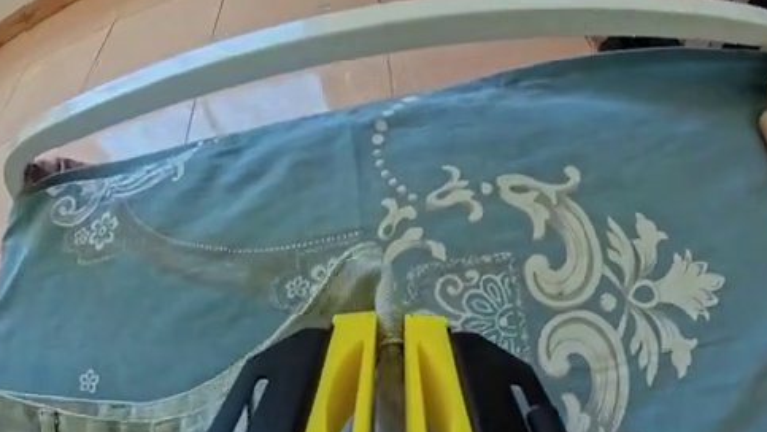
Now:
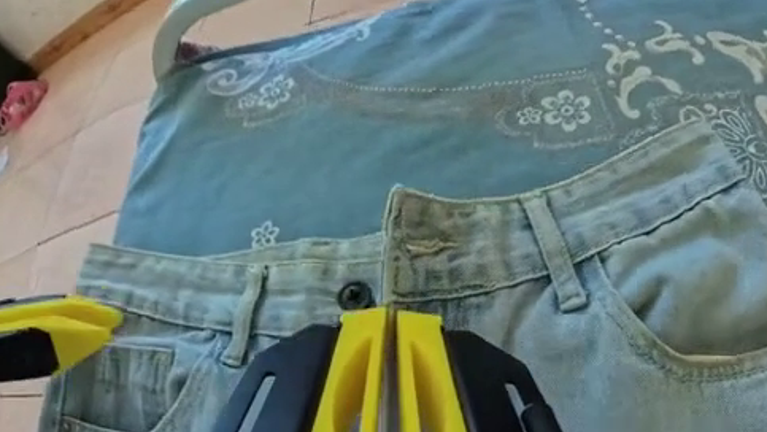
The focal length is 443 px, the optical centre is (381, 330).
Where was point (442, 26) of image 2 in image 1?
[244, 171]
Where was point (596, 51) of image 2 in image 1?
[374, 209]
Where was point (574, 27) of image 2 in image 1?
[361, 178]
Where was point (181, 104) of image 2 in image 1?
[30, 229]
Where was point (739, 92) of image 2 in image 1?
[509, 254]
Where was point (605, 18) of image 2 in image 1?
[395, 164]
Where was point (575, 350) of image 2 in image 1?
out of view
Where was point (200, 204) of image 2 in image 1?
[44, 340]
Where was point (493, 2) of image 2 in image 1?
[293, 145]
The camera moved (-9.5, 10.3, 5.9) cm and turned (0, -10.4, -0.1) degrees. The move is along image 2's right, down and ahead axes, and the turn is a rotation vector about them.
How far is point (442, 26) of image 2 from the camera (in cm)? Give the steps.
Same point in image 1: (244, 171)
Lens distortion: too large to triangulate
Depth ≈ 29.2 cm
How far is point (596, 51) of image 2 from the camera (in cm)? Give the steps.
Same point in image 1: (374, 209)
Lens distortion: too large to triangulate
Depth ≈ 24.7 cm
